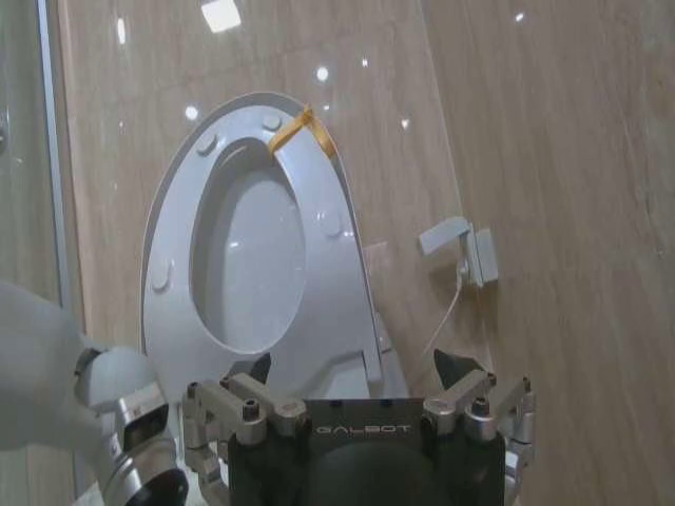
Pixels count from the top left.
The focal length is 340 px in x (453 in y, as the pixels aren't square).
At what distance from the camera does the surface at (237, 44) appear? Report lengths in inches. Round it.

Roughly 38 inches from the viewpoint.

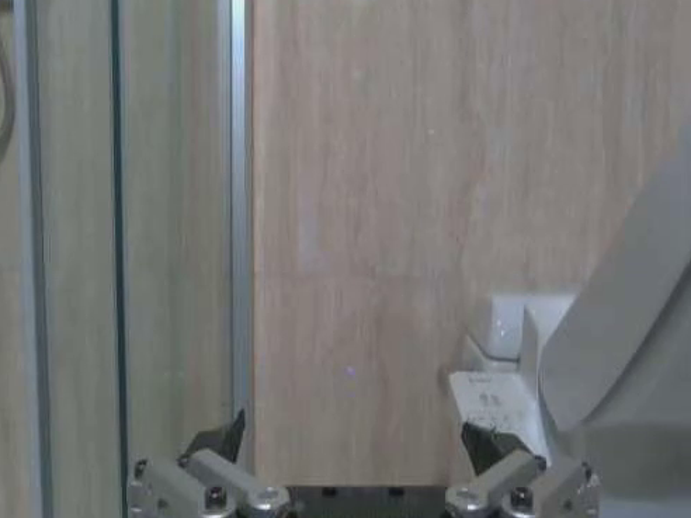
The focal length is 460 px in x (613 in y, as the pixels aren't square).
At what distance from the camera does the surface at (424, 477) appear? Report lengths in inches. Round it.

Roughly 29 inches from the viewpoint.

